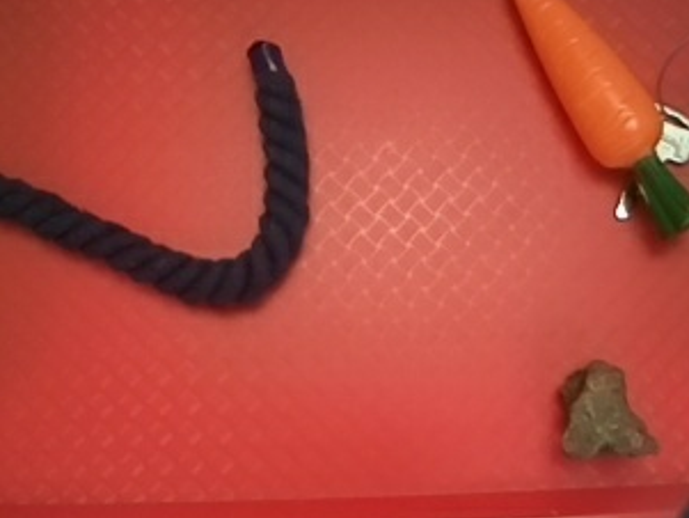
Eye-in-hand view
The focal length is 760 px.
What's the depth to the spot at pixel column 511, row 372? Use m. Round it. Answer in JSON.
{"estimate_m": 0.30}

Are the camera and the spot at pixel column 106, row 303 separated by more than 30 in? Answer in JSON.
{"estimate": false}

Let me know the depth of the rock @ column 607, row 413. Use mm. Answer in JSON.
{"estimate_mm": 277}

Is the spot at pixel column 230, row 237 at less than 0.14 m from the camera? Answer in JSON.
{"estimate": false}

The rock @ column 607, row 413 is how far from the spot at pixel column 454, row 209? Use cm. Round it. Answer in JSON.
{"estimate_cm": 10}

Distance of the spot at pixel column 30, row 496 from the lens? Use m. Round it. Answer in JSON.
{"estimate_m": 0.30}

